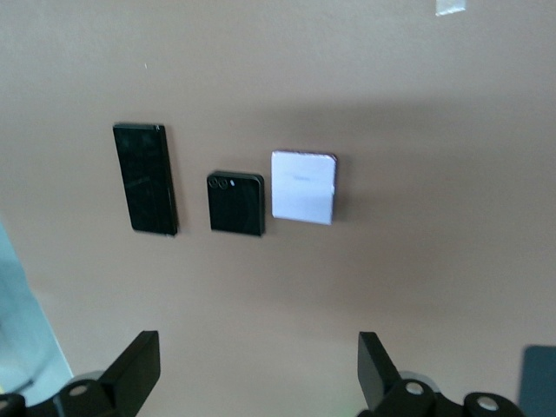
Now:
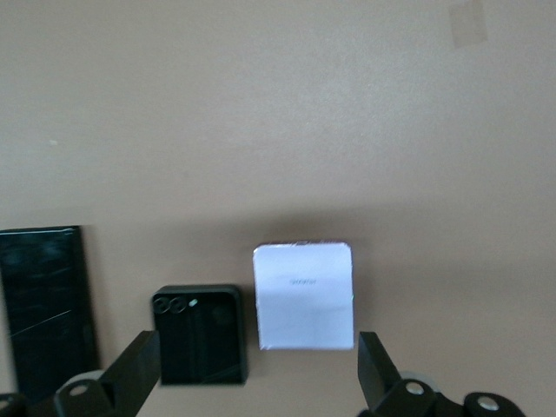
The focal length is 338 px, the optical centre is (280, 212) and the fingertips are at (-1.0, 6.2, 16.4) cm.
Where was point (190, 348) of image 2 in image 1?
[230, 211]
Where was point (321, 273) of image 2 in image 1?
[314, 174]
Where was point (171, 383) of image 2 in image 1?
[218, 230]
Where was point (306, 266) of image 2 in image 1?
[305, 169]
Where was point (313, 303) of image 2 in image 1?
[307, 193]
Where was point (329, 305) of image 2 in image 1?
[317, 195]
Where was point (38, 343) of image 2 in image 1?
[141, 195]
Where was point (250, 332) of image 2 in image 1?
[267, 205]
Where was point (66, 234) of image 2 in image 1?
[156, 131]
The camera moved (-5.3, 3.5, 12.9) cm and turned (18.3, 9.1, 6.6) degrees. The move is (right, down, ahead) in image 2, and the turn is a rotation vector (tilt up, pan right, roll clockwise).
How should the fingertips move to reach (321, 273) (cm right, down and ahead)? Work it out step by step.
Match in image 1: (314, 174)
Lens distortion: small
Corrected for the turn = (314, 174) rotated by (-18.3, -9.1, -6.6) degrees = (262, 282)
Parallax in x = 262 - 321 = -59 px
Pixels from centre = 262 - 280 = -18 px
Depth = (focal length * move right - pixels from centre * move ahead) / parallax = (338 * (-5.3) - (-18) * 12.9) / (-59) = (-1791.4 - (-232.2)) / (-59) = -1559.2 / (-59) = 26.4 cm
Right of the camera = (x - centre x) * depth / focal length = (321 - 280) * 26.4 / 338 = 3.2 cm
Down from the camera = (y - centre y) * depth / focal length = (273 - 212) * 26.4 / 338 = 4.8 cm
Offset = (right, down, depth) - fingertips = (3.2, 4.8, 26.4) - (-1.0, 6.2, 16.4) = (4.2, -1.4, 10.0) cm
If I closed now, would that point be between the fingertips? no
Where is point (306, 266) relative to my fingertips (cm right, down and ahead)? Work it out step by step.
Match in image 1: (305, 169)
Lens distortion: small
Corrected for the turn = (305, 169) rotated by (-18.3, -9.1, -6.6) degrees = (252, 279)
Parallax in x = 252 - 306 = -54 px
Pixels from centre = 252 - 280 = -28 px
Depth = (focal length * move right - pixels from centre * move ahead) / parallax = (338 * (-5.3) - (-28) * 12.9) / (-54) = (-1791.4 - (-361.2)) / (-54) = -1430.2 / (-54) = 26.5 cm
Right of the camera = (x - centre x) * depth / focal length = (306 - 280) * 26.5 / 338 = 2.0 cm
Down from the camera = (y - centre y) * depth / focal length = (266 - 212) * 26.5 / 338 = 4.2 cm
Offset = (right, down, depth) - fingertips = (2.0, 4.2, 26.5) - (-1.0, 6.2, 16.4) = (3.0, -2.0, 10.1) cm
If I closed now, would that point be between the fingertips? no
